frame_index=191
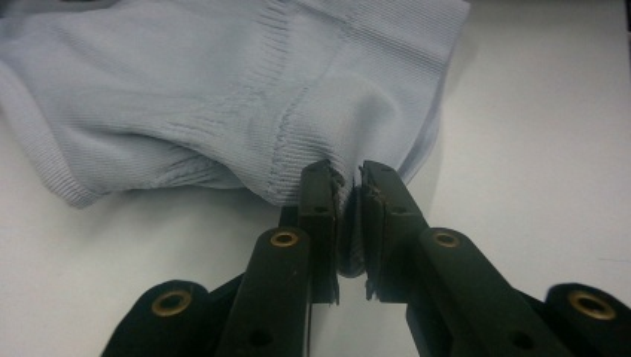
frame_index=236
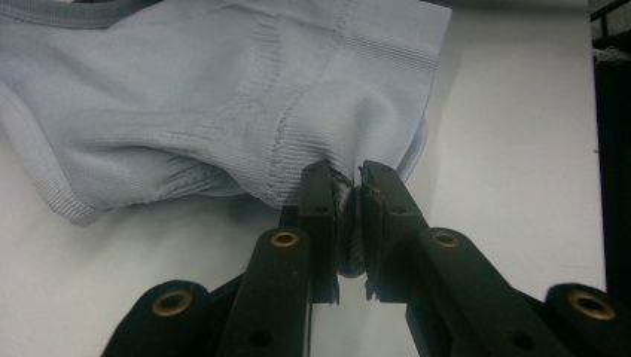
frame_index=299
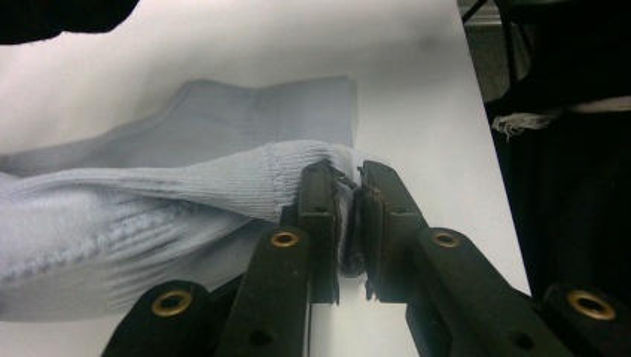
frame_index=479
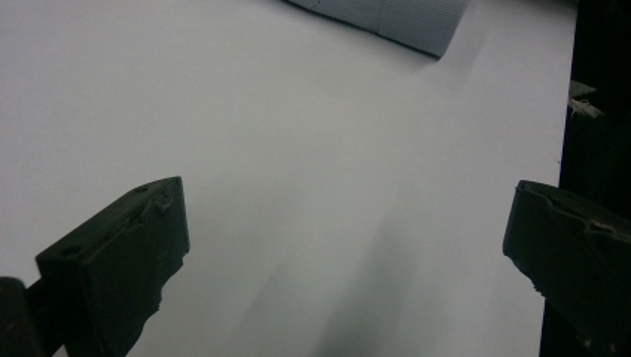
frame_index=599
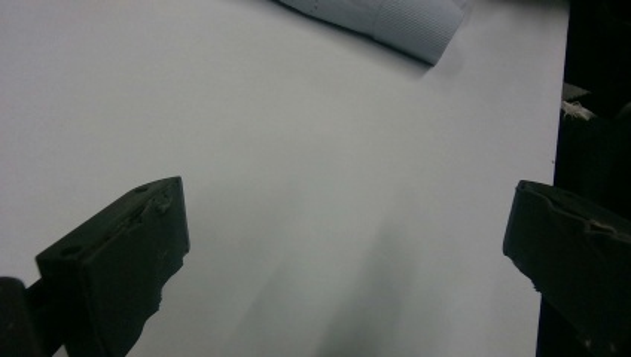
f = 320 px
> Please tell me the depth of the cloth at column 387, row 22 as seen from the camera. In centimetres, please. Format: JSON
{"result_cm": 23.8}
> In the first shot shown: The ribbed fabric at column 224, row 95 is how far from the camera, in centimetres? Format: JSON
{"result_cm": 13.3}
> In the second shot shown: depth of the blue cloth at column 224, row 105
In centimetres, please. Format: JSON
{"result_cm": 14.3}
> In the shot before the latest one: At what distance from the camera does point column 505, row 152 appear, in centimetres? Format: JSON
{"result_cm": 20.2}
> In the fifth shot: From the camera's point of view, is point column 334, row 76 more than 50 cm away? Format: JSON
{"result": false}
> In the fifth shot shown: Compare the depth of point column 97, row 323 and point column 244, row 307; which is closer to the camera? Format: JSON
{"result": "point column 97, row 323"}
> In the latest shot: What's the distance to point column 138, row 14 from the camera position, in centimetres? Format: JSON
{"result_cm": 23.8}
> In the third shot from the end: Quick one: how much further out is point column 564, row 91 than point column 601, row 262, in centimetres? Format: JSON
{"result_cm": 7.9}
